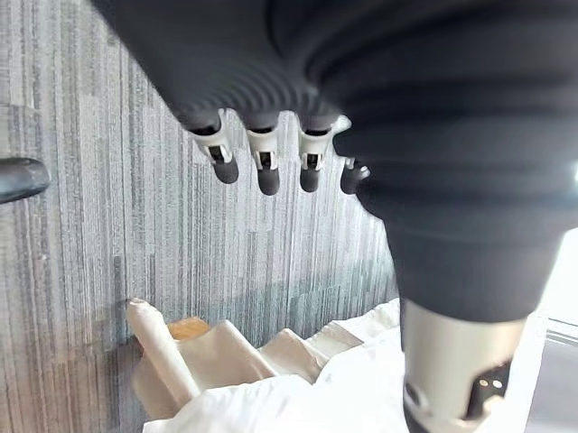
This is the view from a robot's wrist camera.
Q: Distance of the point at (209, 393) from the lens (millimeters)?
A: 362
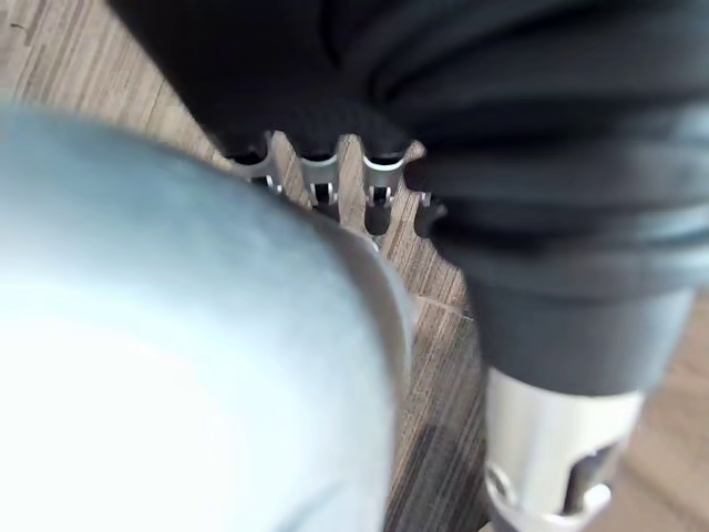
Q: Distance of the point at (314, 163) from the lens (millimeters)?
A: 131
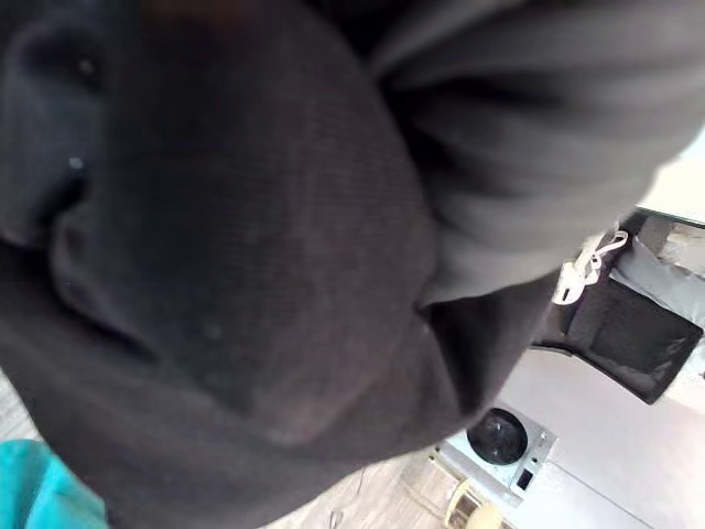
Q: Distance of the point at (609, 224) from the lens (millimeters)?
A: 66
